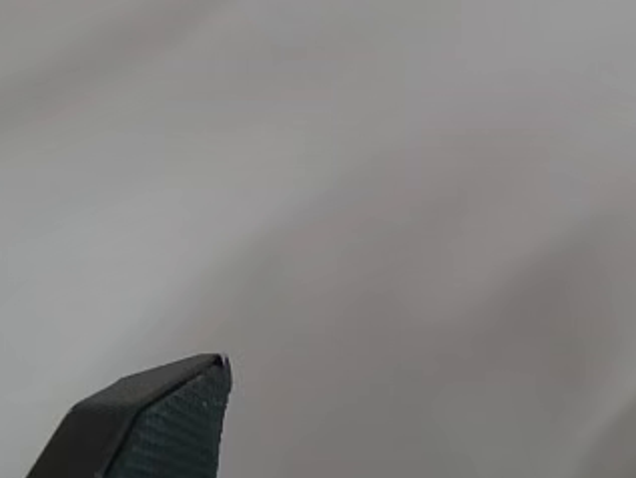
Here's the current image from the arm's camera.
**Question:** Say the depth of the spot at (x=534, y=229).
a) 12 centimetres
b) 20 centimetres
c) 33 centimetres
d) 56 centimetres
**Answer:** b) 20 centimetres

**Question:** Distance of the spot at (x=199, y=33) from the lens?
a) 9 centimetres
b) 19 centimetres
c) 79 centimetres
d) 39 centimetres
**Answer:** b) 19 centimetres

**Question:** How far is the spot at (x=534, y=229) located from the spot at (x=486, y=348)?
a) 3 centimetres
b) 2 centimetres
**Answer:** a) 3 centimetres

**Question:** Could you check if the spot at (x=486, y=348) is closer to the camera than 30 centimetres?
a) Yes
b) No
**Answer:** a) Yes

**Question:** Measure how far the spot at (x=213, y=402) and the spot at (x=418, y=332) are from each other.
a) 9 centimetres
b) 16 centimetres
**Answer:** a) 9 centimetres

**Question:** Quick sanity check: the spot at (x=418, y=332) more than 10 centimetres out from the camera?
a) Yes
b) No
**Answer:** a) Yes

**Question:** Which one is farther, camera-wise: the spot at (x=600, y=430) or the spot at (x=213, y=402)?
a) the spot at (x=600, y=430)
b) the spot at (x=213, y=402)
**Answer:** a) the spot at (x=600, y=430)

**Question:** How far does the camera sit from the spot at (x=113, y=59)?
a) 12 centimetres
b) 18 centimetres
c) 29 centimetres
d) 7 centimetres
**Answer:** b) 18 centimetres

